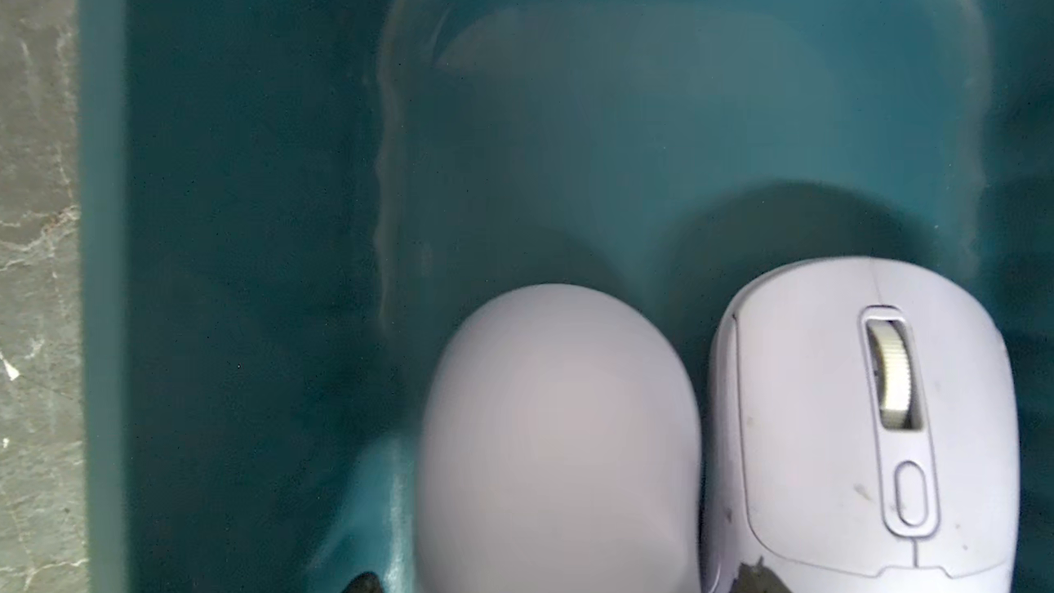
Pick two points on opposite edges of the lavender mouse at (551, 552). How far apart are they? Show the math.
Real size ≈ 5.1 cm
Endpoints: (415, 561), (697, 544)
Size in pixels = sqrt((697 - 415)^2 + (561 - 544)^2) = 283 px
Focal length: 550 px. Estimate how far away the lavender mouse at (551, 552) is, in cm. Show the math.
Depth = focal length * real size / size in pixels = 550 * 5.1 / 283 = 9.9 cm
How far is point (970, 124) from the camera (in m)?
0.123
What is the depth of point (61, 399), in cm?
13.3
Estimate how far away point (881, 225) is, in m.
0.127
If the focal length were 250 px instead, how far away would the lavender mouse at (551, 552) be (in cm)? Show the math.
Depth = focal length * real size / size in pixels = 250 * 5.1 / 283 = 4.5 cm
